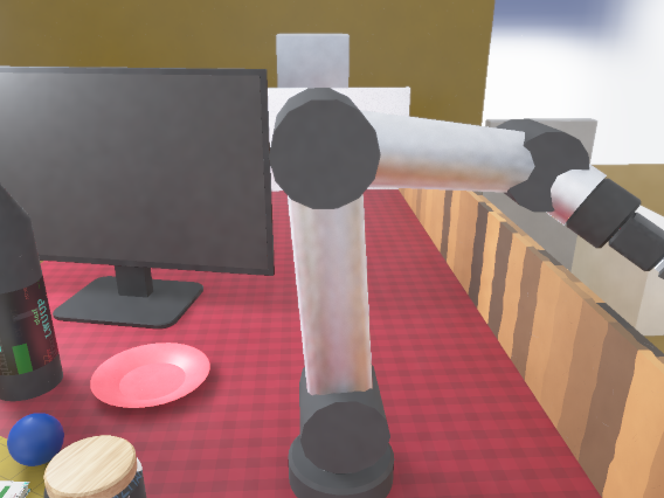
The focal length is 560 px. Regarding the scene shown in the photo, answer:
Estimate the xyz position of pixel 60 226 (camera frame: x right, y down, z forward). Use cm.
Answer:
(-46.7, -3.9, 96.2)

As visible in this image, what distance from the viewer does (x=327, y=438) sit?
53.2 cm

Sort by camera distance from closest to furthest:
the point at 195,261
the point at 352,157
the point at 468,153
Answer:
the point at 352,157 < the point at 468,153 < the point at 195,261

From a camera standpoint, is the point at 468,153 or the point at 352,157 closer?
the point at 352,157

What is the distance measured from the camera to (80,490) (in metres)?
0.452

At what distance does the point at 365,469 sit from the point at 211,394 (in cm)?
26.5

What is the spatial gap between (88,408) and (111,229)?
0.337 meters

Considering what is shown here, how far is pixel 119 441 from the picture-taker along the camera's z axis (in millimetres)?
508

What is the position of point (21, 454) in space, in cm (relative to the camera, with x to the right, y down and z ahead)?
(-33.2, 21.9, 59.3)

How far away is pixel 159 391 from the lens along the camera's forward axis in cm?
74.7

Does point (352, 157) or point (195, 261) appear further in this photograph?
point (195, 261)

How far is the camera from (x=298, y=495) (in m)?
0.572

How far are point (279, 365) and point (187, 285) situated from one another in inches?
12.51

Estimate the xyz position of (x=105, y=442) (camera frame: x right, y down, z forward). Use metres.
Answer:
(-0.206, 0.176, 0.506)

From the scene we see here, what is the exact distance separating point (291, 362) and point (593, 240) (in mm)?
440

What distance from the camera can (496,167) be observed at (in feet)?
1.820

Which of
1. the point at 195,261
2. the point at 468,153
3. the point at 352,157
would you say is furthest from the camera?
the point at 195,261

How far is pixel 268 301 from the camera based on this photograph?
1010 millimetres

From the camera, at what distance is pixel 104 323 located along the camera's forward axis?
0.922 meters

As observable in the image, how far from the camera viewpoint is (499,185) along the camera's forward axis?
1.897 feet

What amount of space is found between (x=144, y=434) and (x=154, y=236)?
0.370 meters

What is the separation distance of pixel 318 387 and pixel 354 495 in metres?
0.115
